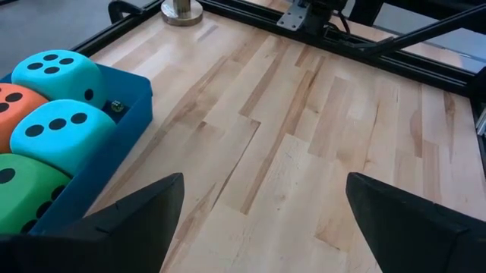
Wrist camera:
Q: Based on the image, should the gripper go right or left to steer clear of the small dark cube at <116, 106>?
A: right
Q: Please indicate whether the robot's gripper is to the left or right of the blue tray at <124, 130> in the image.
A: right
